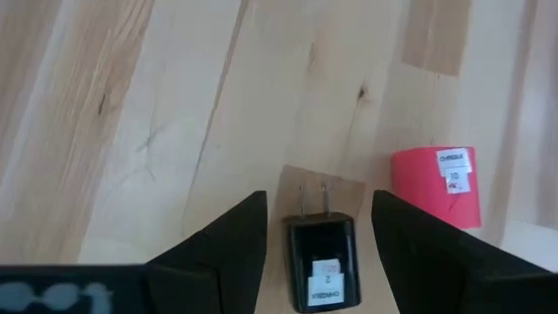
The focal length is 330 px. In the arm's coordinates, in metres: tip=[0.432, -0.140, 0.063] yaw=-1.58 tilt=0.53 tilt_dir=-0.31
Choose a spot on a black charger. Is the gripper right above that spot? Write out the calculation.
Black charger: at (321, 262)
Where the gripper would land: (291, 204)
Gap right in the picture ≈ 0.008 m
Gap up in the picture ≈ -0.024 m
Picture right, in the arm's axes = (cos(yaw), sin(yaw)) = (cos(-1.58), sin(-1.58)) = (-0.009, -1.000)
Picture up, in the arm's axes = (-sin(yaw), cos(yaw)) = (1.000, -0.009)
Move = gap right · picture right + gap up · picture up = 0.008 · (-0.009, -1.000) + (-0.024) · (1.000, -0.009) = (-0.024, -0.008) m
Target = tip + move = (0.432, -0.140) + (-0.024, -0.008) = (0.408, -0.148) m
Length of the move = √((-0.024)² + (-0.008)²) = 0.025 m
Lined up (within 0.02 m)? 0.025 ≥ 0.02, so no
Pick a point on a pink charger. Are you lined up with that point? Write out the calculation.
Pink charger: at (437, 183)
Where the gripper would land: (291, 204)
Gap right in the picture ≈ 0.063 m
Gap up in the picture ≈ 0.010 m
Picture right, in the arm's axes = (cos(yaw), sin(yaw)) = (cos(-1.58), sin(-1.58)) = (-0.009, -1.000)
Picture up, in the arm's axes = (-sin(yaw), cos(yaw)) = (1.000, -0.009)
Move = gap right · picture right + gap up · picture up = 0.063 · (-0.009, -1.000) + 0.010 · (1.000, -0.009) = (0.009, -0.063) m
Target = tip + move = (0.432, -0.140) + (0.009, -0.063) = (0.441, -0.203) m
Length of the move = √(0.009² + (-0.063)²) = 0.064 m
Lined up (within 0.02 m)? 0.064 ≥ 0.02, so no
